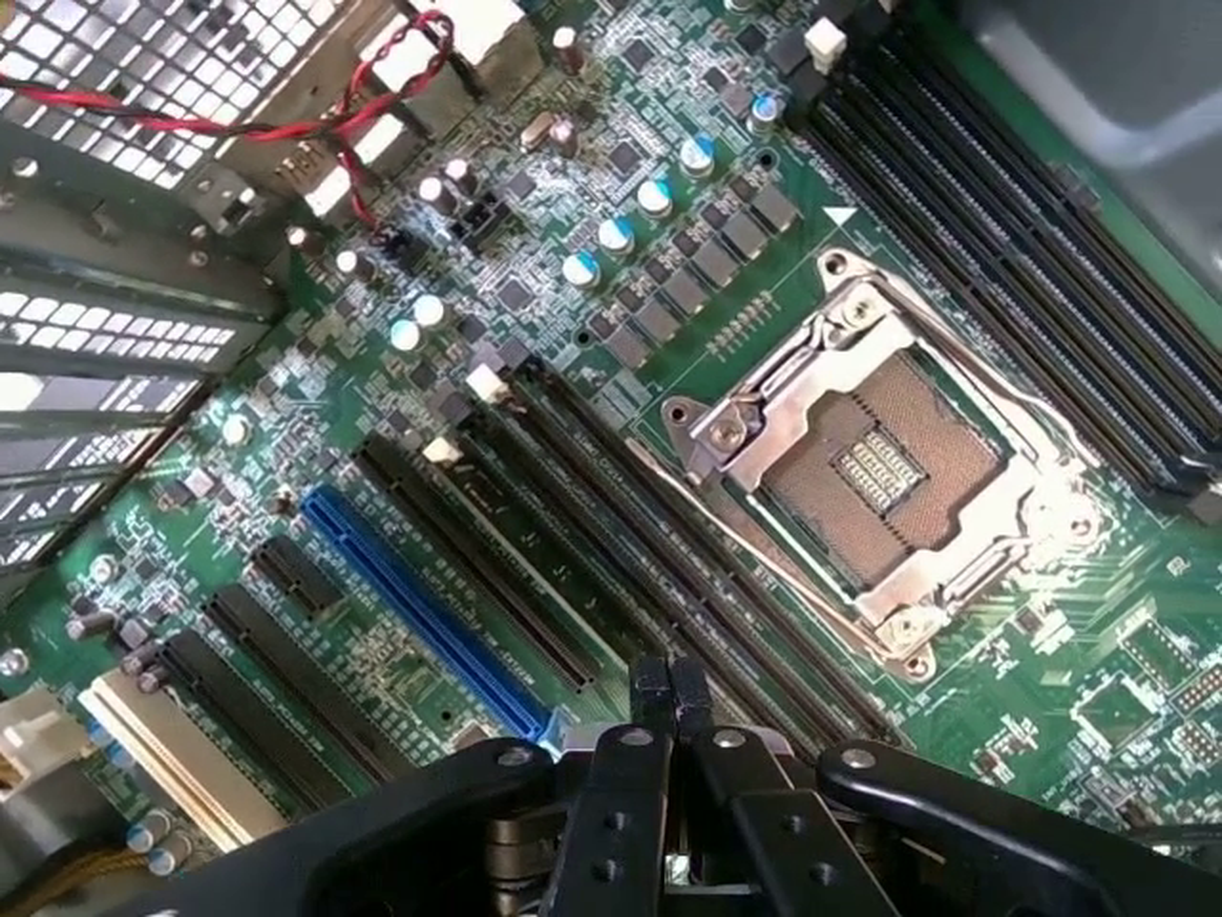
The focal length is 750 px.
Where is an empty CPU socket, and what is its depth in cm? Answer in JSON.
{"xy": [883, 484], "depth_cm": 19.8}
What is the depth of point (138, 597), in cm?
21.7
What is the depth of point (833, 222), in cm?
19.5
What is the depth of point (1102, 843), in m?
0.081
